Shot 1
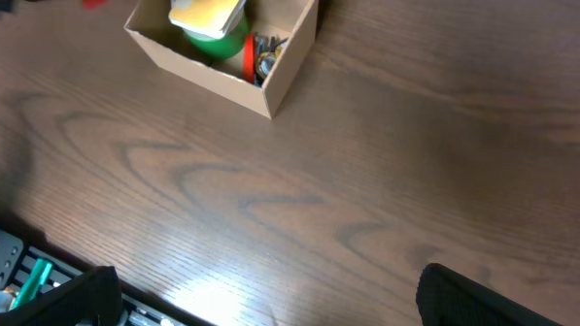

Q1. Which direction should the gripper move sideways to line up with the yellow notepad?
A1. Left.

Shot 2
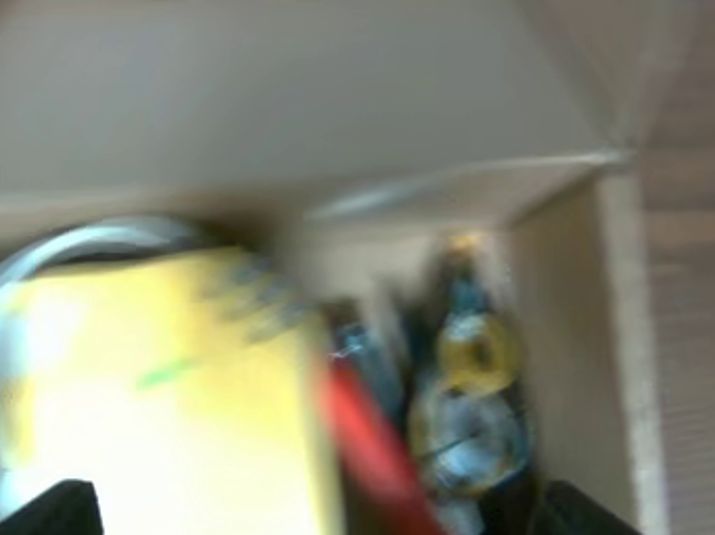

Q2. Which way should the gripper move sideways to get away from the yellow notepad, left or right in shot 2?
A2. Right.

